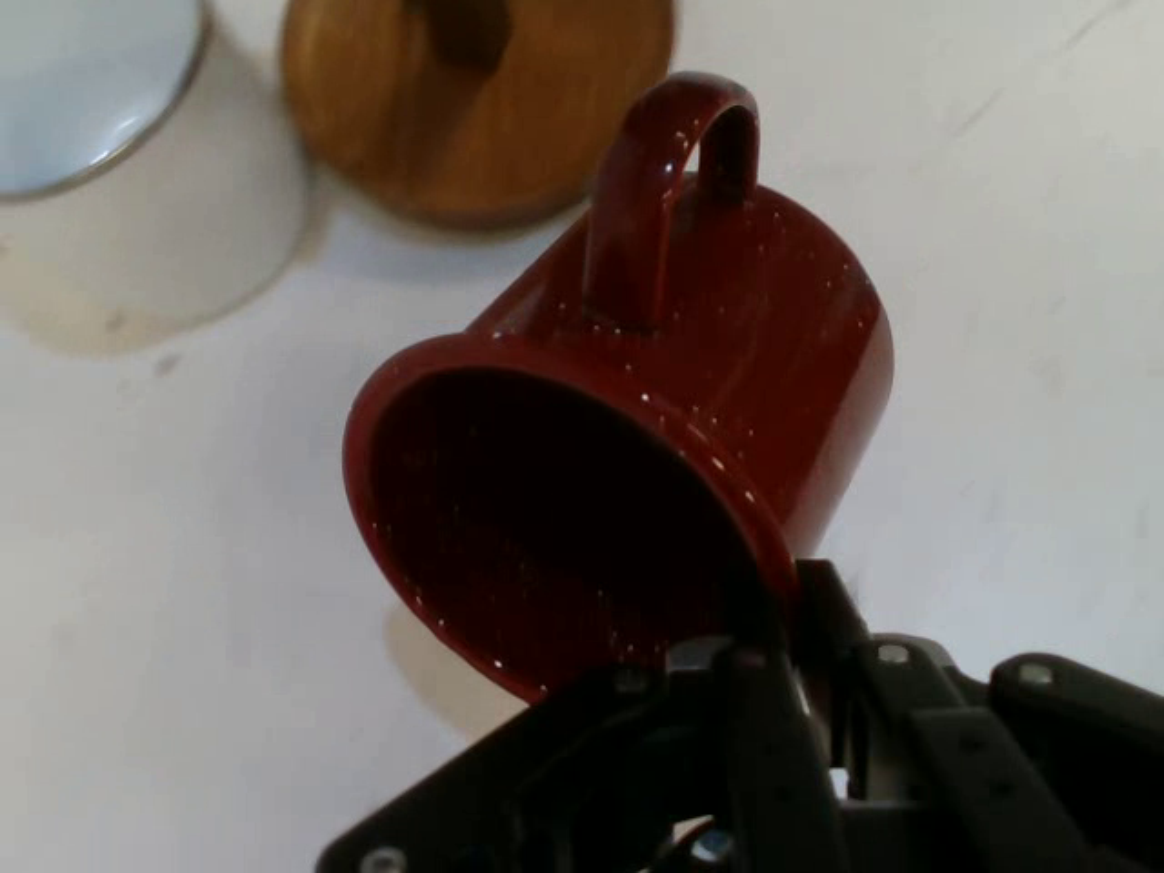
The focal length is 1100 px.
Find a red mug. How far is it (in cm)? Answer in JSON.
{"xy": [737, 419], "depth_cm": 17.0}
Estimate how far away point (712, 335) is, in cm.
17.8
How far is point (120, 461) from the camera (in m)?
0.39
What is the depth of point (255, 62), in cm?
43.2
